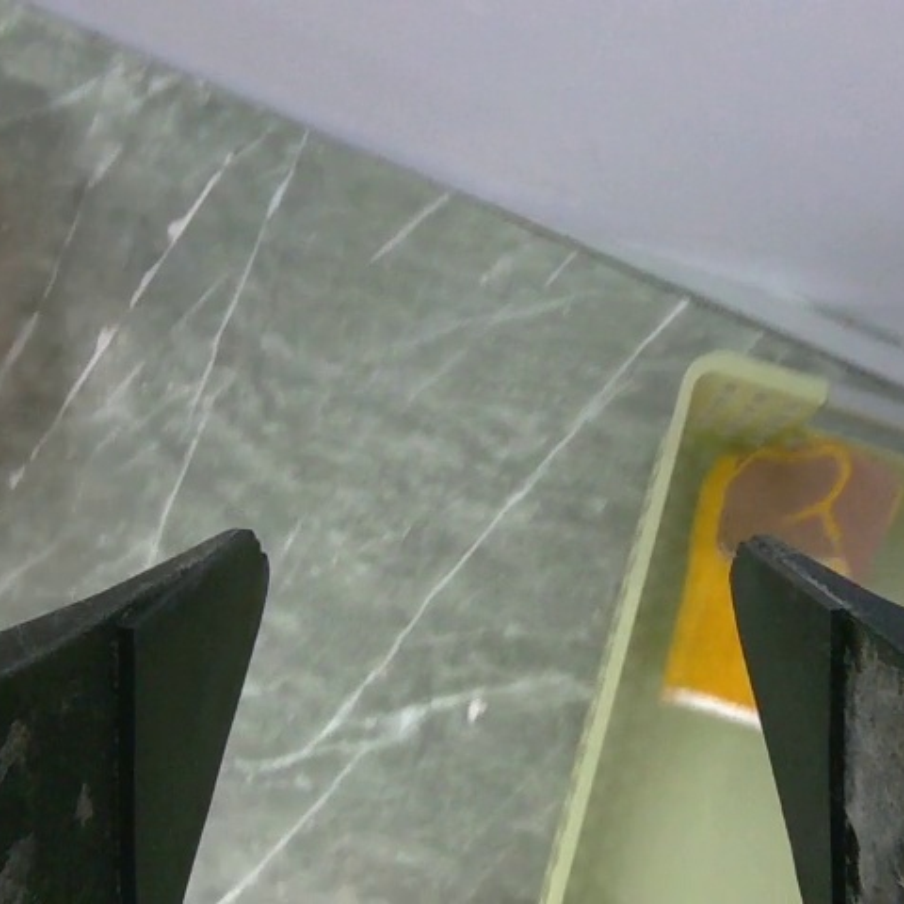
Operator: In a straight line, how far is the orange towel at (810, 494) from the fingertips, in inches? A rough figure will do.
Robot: Close to 10 in.
